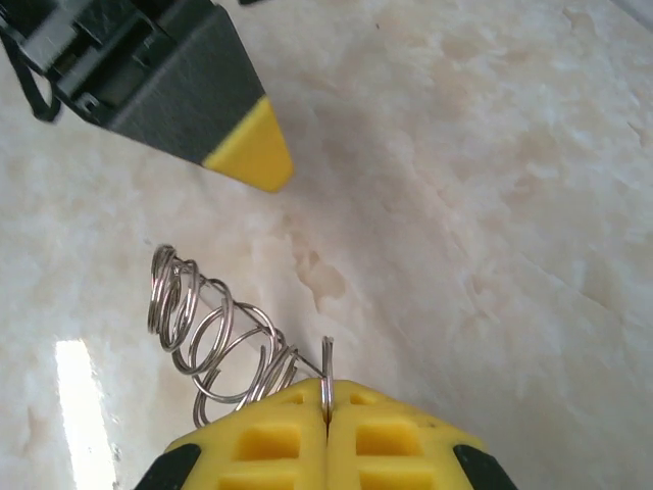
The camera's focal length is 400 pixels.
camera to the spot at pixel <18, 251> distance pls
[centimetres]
28.1 cm.
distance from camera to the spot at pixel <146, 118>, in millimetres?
138 mm.
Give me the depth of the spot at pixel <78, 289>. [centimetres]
27.0 cm.
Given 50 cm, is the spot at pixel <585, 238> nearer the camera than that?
Yes.
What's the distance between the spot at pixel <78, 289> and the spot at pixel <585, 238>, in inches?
14.4 in.
